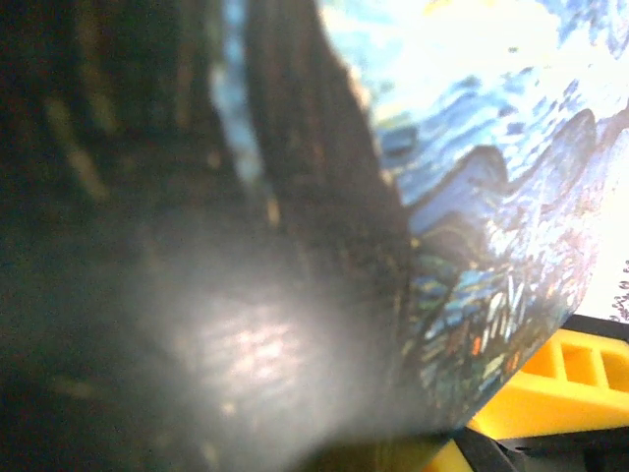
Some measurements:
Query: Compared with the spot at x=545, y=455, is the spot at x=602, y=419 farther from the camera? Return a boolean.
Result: False
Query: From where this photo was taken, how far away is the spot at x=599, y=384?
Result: 9.9 centimetres.
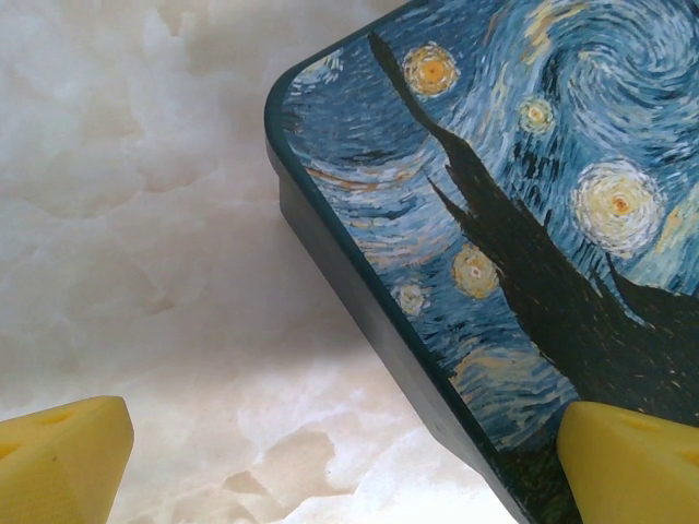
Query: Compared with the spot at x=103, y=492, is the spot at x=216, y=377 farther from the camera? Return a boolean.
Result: True
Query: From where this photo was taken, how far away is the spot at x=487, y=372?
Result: 9.2 centimetres.
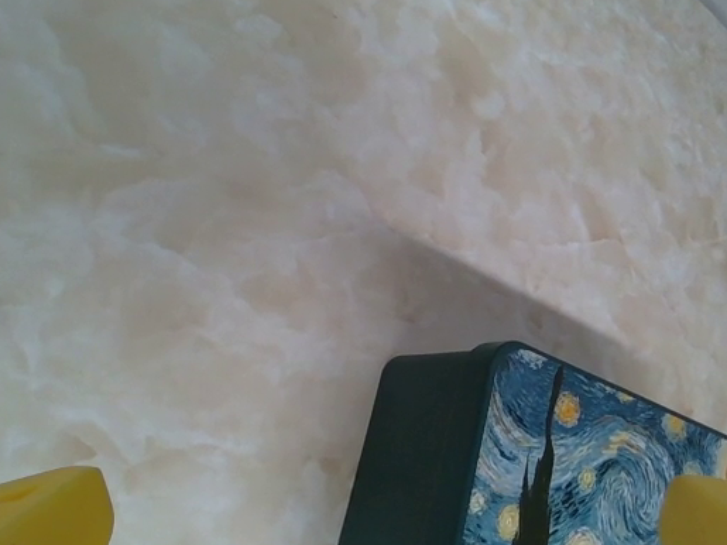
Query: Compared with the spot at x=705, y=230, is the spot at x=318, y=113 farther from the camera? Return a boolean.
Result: False
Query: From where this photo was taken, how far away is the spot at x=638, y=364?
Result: 34.5 centimetres.
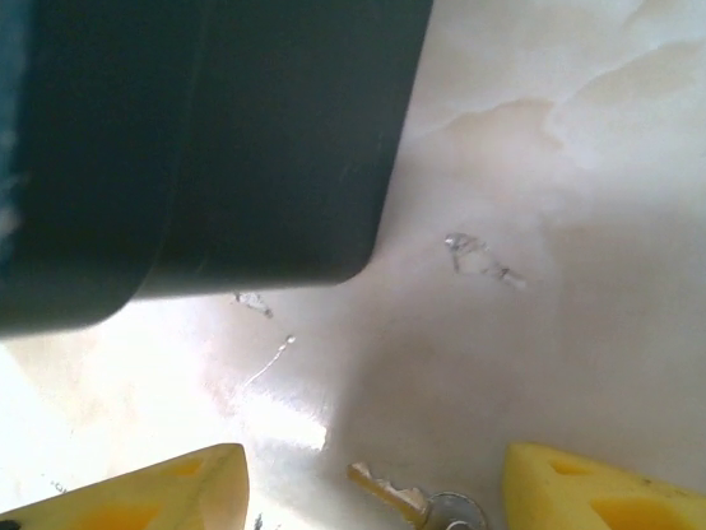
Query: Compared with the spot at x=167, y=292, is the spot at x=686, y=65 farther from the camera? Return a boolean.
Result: True
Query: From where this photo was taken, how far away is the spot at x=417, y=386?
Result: 9.9 centimetres.
